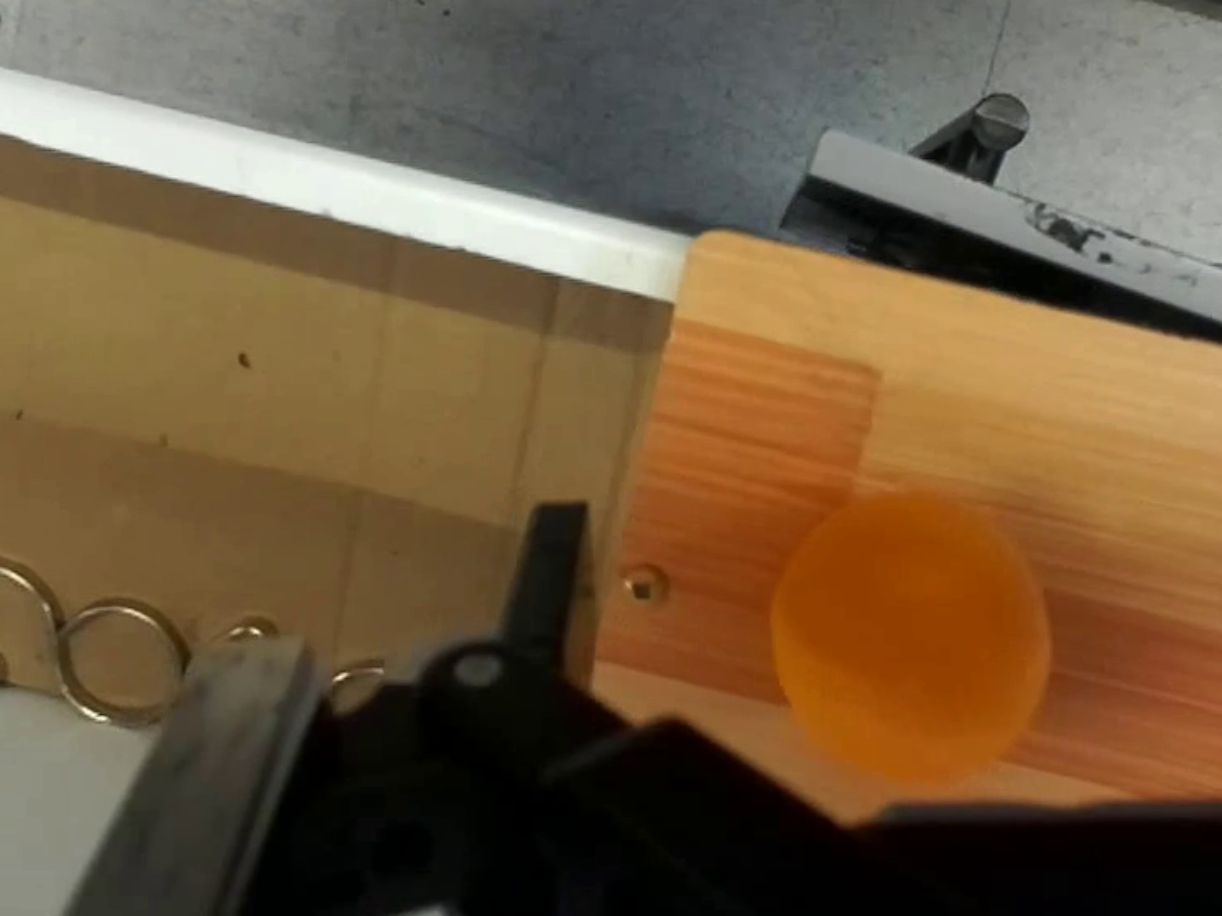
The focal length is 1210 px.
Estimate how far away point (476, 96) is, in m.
0.80
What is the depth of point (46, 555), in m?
0.33
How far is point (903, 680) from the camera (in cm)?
19.7
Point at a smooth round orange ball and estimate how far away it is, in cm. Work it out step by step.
Position in the image: (905, 601)
Endpoints: (911, 494), (911, 780)
Apparent span = 780 - 494 = 286 px
Actual span ≈ 4.7 cm
Distance from the camera = focal length × actual span / apparent span = 1210 × 4.7 / 286 = 19.9 cm
